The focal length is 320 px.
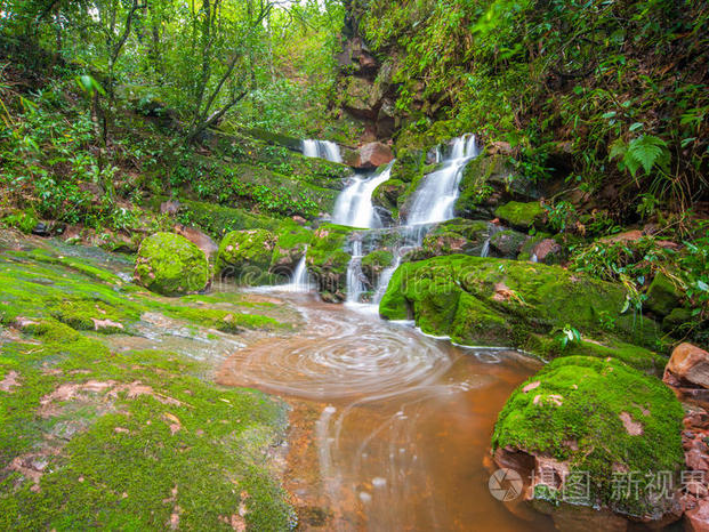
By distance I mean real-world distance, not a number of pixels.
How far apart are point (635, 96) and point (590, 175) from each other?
107cm

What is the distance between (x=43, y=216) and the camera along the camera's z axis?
7.16 m

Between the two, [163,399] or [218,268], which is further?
[218,268]

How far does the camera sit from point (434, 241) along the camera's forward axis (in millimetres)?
7195

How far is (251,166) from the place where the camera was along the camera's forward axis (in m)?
12.7

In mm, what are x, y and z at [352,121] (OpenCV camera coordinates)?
(-175, -8224, 17993)

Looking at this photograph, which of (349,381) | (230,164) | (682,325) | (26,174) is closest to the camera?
(349,381)

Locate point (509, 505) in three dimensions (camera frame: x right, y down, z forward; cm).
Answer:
(86, 134, 180)

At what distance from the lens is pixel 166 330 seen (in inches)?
134

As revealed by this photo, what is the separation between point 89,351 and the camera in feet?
7.04

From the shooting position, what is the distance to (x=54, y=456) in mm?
1245

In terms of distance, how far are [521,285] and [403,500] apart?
152 inches

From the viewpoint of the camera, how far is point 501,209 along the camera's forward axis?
314 inches

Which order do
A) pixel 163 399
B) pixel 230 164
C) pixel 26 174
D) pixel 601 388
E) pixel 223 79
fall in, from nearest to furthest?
pixel 163 399, pixel 601 388, pixel 26 174, pixel 223 79, pixel 230 164

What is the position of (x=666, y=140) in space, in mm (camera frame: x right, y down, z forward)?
(3741, -1506, 3973)

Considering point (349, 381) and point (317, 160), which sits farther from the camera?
point (317, 160)

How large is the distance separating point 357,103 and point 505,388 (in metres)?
17.4

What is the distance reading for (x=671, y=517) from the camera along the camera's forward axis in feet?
5.73

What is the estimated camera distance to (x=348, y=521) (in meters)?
1.60

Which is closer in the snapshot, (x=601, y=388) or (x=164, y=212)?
(x=601, y=388)

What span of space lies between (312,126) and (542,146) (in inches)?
553

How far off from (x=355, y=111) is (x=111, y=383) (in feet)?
60.3

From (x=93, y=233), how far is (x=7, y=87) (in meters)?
5.73
